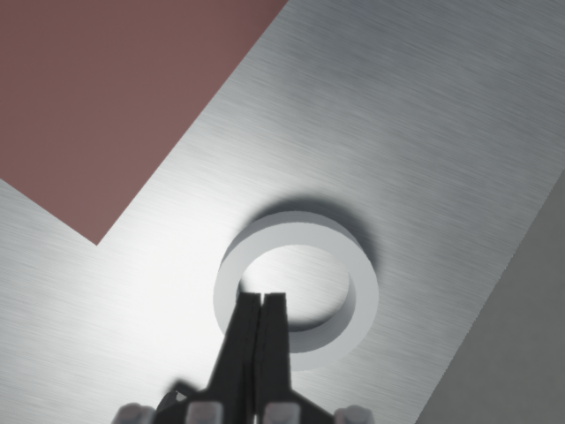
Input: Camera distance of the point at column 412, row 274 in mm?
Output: roughly 273 mm
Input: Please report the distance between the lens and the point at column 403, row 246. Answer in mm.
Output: roughly 267 mm
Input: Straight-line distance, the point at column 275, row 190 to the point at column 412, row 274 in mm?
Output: roughly 111 mm
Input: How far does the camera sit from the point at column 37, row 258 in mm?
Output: roughly 262 mm
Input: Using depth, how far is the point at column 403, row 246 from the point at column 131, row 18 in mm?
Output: roughly 216 mm
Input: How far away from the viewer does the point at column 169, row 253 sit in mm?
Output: roughly 264 mm
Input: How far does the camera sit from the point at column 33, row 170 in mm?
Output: roughly 245 mm
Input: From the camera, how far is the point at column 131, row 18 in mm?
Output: roughly 223 mm
